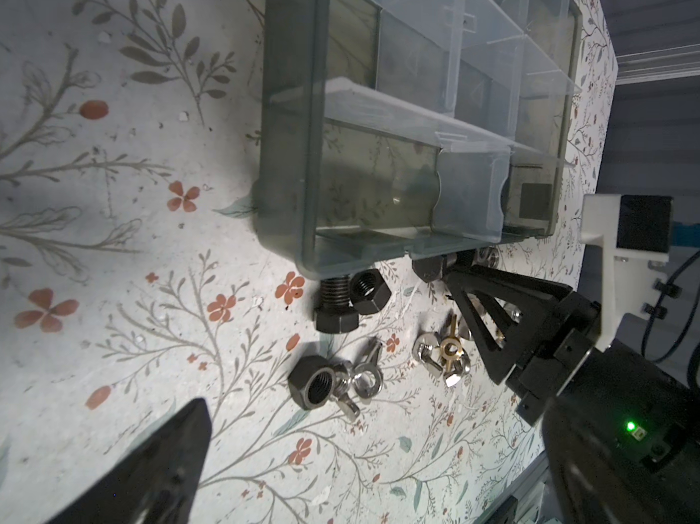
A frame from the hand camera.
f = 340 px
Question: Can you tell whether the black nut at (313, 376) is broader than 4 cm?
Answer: No

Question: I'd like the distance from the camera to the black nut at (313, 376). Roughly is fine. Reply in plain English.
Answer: The distance from the camera to the black nut at (313, 376) is 18 cm.

